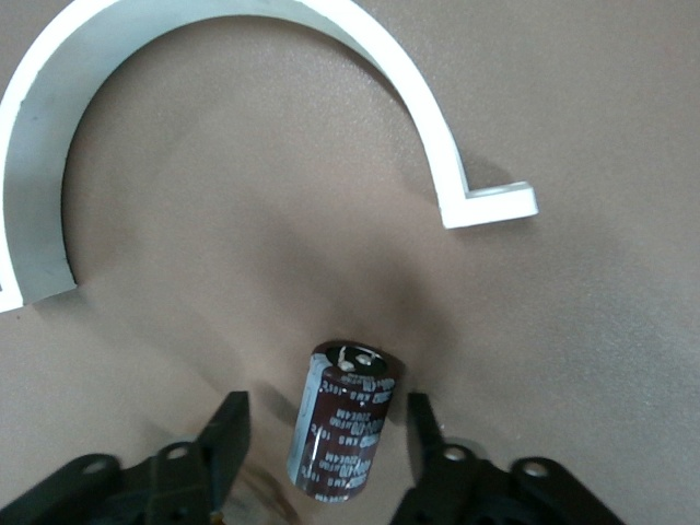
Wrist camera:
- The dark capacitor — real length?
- about 53 mm
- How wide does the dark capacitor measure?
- about 28 mm
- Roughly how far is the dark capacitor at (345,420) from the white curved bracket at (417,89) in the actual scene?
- about 102 mm
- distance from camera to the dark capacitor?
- about 134 mm
